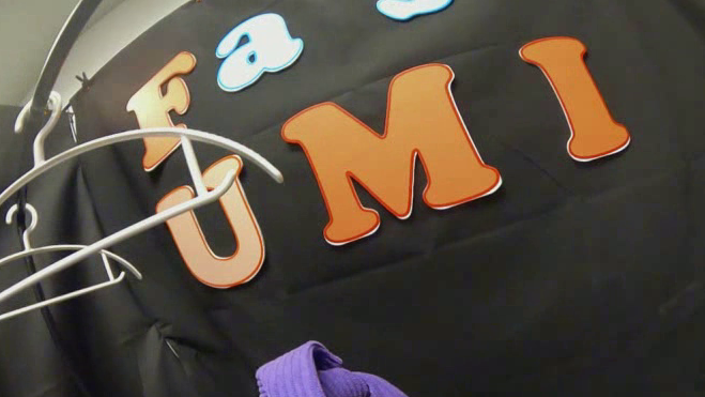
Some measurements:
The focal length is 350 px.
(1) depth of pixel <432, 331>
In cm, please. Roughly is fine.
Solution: About 67 centimetres.
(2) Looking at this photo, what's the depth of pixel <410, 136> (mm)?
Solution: About 668 millimetres.
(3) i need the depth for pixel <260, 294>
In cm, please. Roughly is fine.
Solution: About 75 centimetres.
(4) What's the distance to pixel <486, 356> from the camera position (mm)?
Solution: About 649 millimetres.
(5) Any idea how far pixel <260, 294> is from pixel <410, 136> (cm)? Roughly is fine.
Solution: About 52 centimetres.
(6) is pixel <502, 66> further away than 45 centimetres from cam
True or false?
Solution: True.
